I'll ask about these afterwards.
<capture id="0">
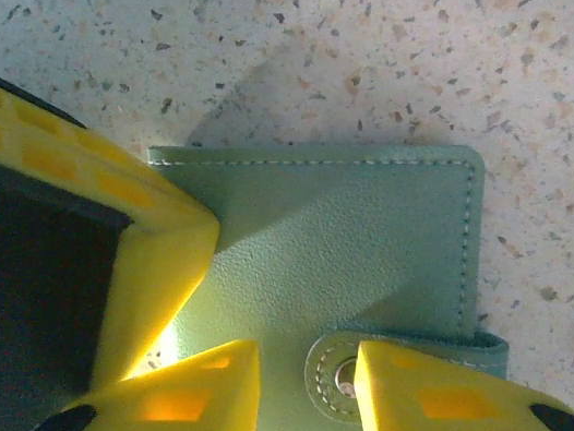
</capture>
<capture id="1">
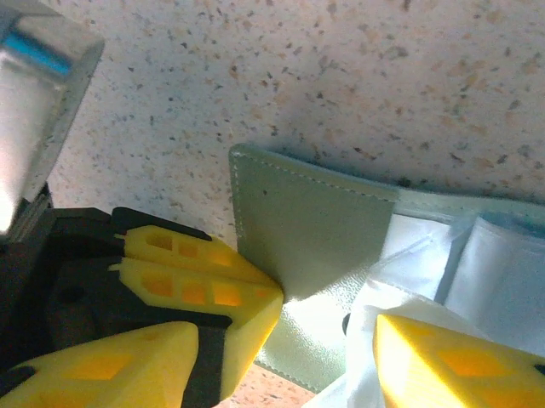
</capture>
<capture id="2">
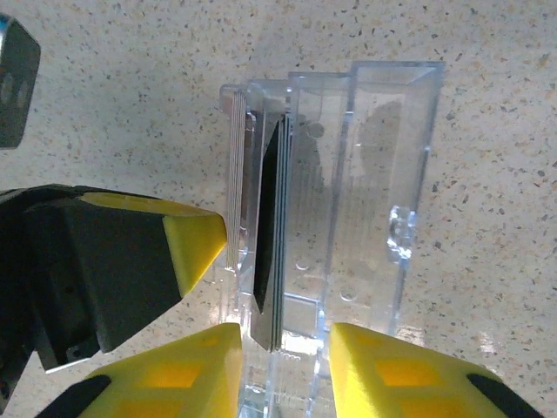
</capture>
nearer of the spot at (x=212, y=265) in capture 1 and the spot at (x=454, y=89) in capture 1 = spot at (x=454, y=89) in capture 1
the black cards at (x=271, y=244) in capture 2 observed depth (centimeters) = 12.5
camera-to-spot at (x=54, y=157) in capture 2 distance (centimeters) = 25.8
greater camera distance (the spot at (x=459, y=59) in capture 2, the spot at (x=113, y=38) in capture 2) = spot at (x=113, y=38) in capture 2
